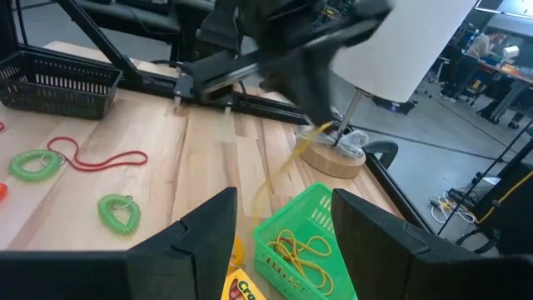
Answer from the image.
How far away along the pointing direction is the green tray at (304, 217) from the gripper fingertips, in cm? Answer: 22.9cm
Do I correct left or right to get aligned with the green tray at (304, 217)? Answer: right
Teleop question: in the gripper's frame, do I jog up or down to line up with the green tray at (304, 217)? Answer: down
